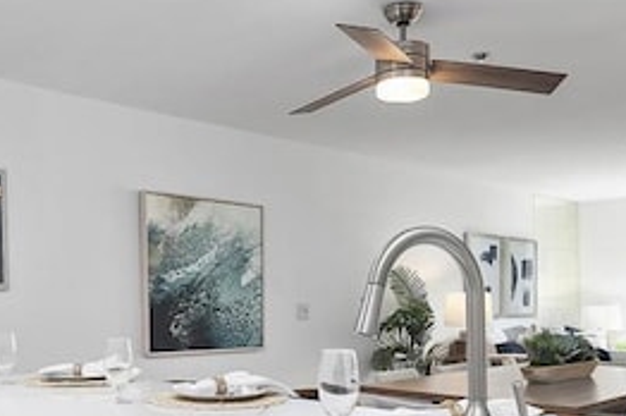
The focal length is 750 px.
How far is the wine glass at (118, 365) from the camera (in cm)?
198.1
